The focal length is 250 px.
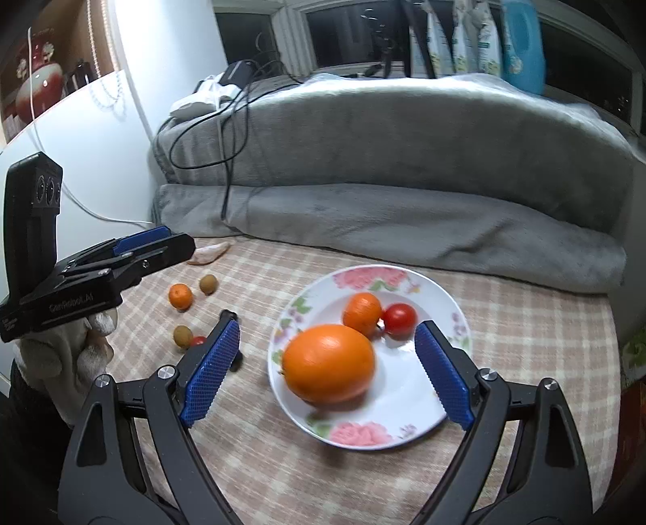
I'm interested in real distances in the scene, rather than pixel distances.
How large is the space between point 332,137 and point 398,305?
0.208 meters

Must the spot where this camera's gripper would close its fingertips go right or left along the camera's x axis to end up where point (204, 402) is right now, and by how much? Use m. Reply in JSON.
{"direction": "left", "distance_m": 0.044}

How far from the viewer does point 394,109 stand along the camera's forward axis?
22.7 cm

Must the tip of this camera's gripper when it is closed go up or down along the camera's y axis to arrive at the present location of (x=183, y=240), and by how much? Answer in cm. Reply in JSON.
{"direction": "up", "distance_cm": 4.6}

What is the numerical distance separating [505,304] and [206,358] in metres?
0.286

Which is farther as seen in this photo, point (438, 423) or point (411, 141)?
point (411, 141)

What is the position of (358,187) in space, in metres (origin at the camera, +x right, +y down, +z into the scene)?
(0.041, -0.085, 0.303)

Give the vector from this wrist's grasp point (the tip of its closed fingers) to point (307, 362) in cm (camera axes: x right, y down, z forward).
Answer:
(-1.3, 3.8, 3.3)

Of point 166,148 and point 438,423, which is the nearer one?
point 438,423

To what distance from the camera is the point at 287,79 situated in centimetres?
79.9

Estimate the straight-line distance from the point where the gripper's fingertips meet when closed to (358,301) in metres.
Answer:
0.098

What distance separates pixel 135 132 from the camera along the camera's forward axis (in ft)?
1.197

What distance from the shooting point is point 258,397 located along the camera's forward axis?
0.684 ft

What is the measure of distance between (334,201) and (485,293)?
0.711ft

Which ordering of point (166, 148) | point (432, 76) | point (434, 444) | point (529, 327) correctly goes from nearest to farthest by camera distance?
point (434, 444), point (529, 327), point (432, 76), point (166, 148)

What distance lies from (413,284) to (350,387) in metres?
0.124

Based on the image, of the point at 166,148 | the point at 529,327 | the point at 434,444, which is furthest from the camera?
the point at 166,148

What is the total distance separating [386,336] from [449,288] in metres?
0.097

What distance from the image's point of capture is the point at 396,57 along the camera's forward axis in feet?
1.015

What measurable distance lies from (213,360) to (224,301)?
0.242m

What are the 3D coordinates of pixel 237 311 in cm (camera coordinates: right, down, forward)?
(-11.0, 7.1, 29.1)

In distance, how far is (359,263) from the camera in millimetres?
312

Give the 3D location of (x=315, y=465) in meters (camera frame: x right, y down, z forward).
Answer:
(-0.008, 0.176, 0.153)

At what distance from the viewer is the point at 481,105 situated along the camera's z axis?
0.181 metres

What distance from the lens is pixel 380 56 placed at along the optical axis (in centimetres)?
75.2

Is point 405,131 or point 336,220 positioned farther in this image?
point 336,220

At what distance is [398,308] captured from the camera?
0.219m
